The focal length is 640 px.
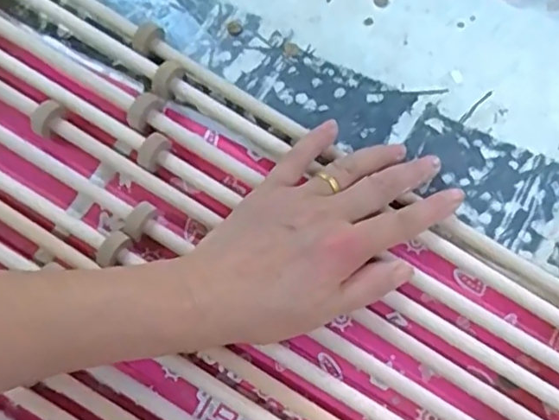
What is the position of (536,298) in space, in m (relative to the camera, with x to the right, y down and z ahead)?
(0.161, 0.056, 0.398)

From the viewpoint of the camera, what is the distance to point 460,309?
0.396 m

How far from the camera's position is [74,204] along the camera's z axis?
0.423 meters

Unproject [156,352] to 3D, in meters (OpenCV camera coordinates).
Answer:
(-0.065, 0.075, 0.333)

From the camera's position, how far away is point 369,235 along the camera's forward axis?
37.8cm

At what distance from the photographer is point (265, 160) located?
1.440ft

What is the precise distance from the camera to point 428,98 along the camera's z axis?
45.2 centimetres

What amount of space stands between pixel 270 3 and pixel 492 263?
0.805ft

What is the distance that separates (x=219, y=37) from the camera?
47.2 centimetres

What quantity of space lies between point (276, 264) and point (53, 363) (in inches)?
4.98

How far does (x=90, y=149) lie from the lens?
43.4 centimetres

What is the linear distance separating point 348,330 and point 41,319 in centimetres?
18.2

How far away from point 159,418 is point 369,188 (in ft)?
0.615

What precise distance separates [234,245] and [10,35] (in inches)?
9.77

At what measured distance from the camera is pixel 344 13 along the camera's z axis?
18.82 inches

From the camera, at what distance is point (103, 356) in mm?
324

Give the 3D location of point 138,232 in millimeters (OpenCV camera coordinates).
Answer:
(-89, 14, 405)

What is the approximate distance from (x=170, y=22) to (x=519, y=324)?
0.320 metres
